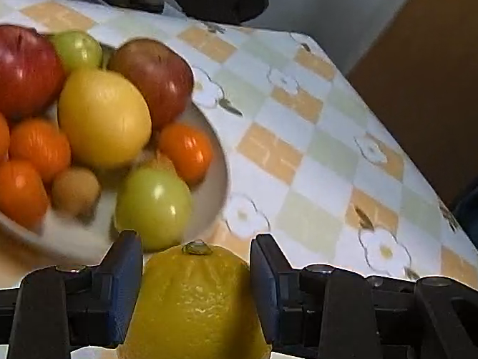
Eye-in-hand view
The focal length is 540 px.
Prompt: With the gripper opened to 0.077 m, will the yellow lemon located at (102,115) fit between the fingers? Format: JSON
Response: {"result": true}

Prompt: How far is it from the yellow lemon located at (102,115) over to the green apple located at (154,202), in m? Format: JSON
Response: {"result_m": 0.062}

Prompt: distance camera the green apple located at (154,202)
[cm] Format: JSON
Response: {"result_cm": 29.2}

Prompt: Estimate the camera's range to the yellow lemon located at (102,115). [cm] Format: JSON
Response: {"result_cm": 31.3}

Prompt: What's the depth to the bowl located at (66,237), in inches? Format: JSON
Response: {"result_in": 11.6}

